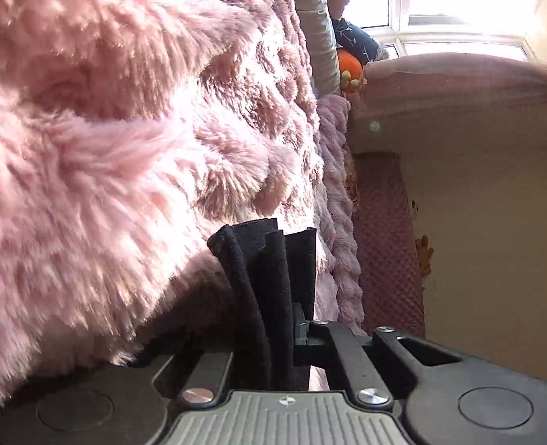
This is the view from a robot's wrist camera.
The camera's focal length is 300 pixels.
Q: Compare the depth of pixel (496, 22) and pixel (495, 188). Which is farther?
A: Pixel (495, 188).
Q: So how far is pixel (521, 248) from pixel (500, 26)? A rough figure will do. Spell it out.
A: Six feet.
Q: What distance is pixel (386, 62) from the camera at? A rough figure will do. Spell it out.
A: Four feet.
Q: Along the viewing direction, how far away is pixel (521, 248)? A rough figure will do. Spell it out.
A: Six feet.
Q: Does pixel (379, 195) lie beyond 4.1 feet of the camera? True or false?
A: True.
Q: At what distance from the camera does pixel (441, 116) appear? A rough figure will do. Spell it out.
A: Five feet.
